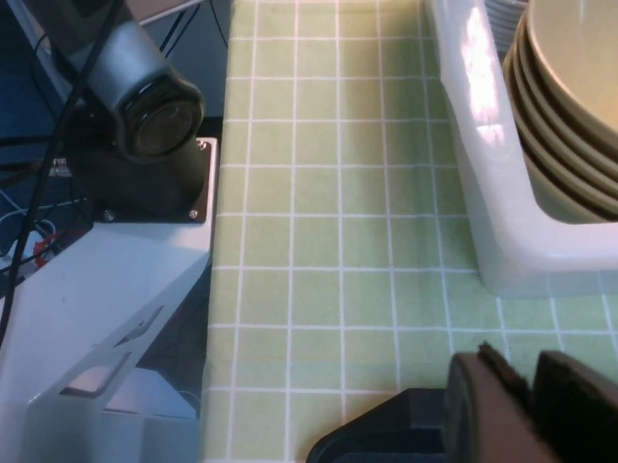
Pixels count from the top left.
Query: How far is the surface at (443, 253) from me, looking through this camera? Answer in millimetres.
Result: 463 millimetres.
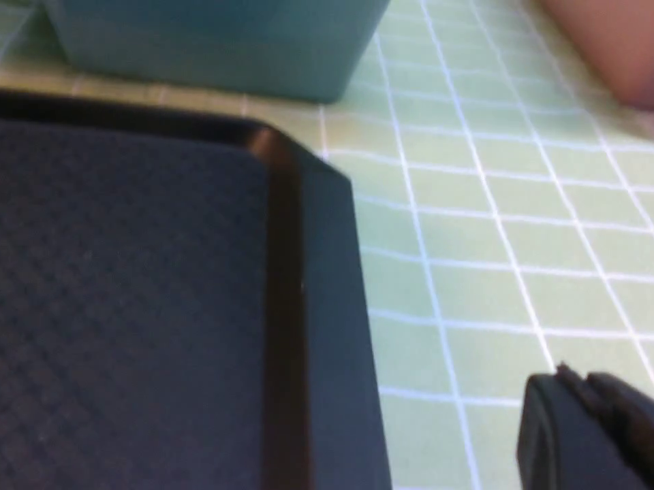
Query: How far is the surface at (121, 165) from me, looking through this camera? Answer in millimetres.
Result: 317 millimetres.
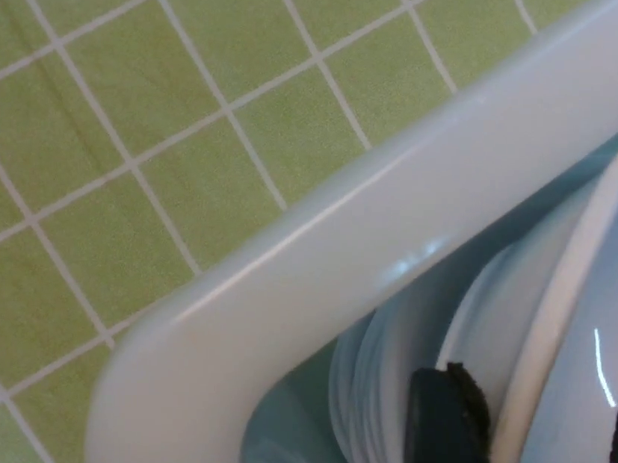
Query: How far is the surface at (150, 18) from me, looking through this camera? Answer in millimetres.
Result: 237 millimetres.
